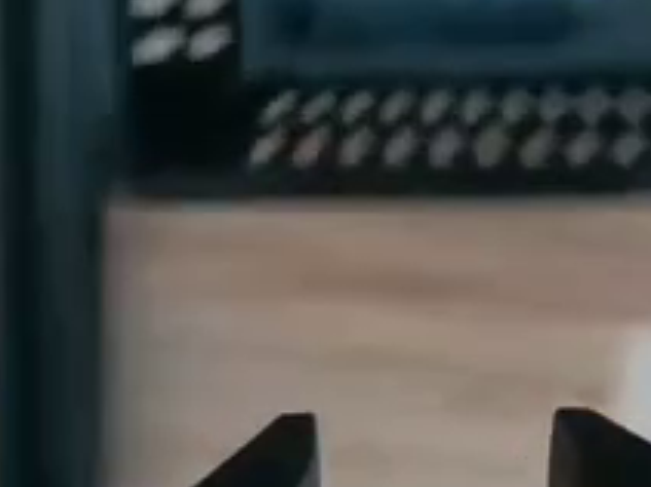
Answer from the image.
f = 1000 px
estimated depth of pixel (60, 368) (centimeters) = 19.9
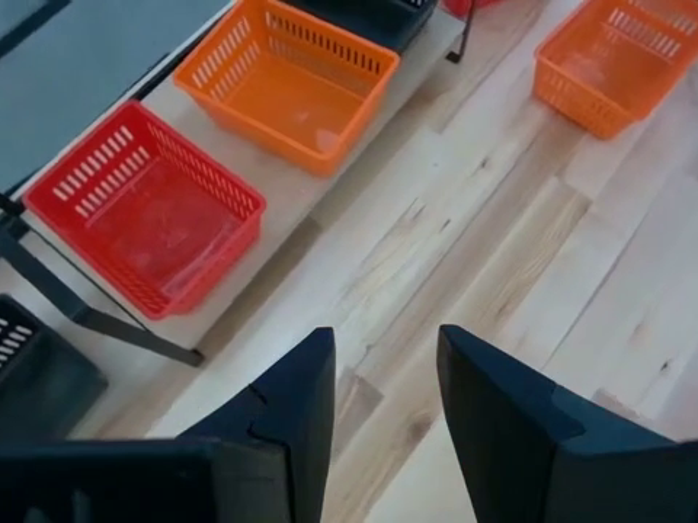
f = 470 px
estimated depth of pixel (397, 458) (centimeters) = 37.2
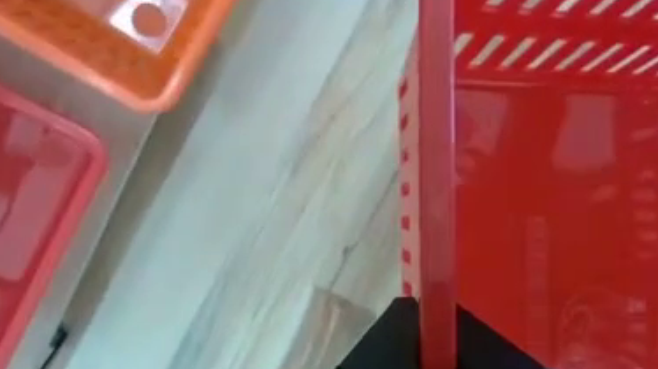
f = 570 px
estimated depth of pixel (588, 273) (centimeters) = 16.3
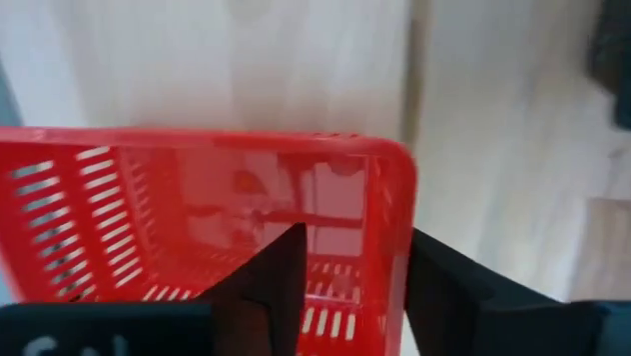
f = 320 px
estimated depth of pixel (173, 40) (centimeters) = 18.5
